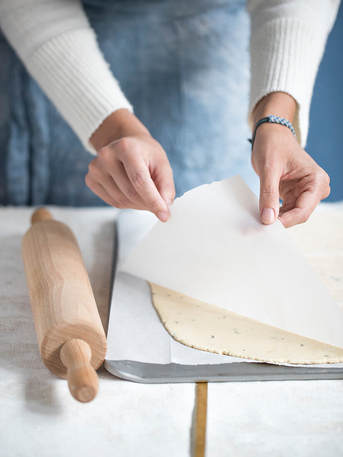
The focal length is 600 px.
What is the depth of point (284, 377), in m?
0.63
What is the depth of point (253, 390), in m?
0.62
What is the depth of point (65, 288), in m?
0.68
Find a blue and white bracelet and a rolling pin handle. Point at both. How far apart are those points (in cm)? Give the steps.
Blue and white bracelet: at (272, 121), depth ≈ 78.0 cm
Rolling pin handle: at (79, 369), depth ≈ 58.6 cm
Gap in the image plane ≈ 35.5 cm
Depth gap = 78.0 - 58.6 = 19.4 cm
Total distance = √(gap in the image plane² + depth gap²) = √(35.5² + 19.4²) = 40.5 cm
